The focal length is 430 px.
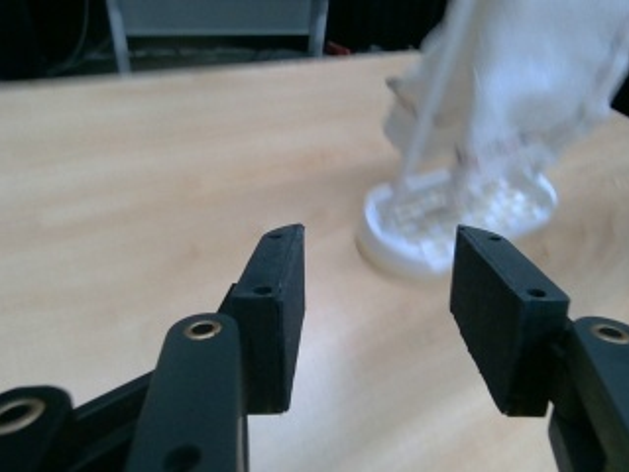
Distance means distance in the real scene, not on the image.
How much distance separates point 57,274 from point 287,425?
0.149 m

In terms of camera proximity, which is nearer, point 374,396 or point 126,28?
point 374,396

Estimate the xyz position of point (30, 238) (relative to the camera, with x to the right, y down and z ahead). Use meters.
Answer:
(-0.162, 0.002, 0.252)

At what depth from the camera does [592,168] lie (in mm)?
402

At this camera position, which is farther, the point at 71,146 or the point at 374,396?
the point at 71,146

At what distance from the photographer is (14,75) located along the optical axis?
1.334m

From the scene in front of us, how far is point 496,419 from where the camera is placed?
203 millimetres

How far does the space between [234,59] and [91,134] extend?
6.008 ft

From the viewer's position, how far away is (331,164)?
348 millimetres

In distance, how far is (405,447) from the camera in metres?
0.189

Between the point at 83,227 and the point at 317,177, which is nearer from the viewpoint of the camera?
the point at 83,227

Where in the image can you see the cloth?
[519, 81]

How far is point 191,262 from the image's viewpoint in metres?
0.254

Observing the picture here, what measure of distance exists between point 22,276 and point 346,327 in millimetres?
174

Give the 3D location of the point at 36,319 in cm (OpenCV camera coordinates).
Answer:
(-13.6, 4.1, 21.6)

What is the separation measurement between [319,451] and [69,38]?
1940mm

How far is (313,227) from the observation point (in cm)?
28.9

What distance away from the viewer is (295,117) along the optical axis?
39.6cm
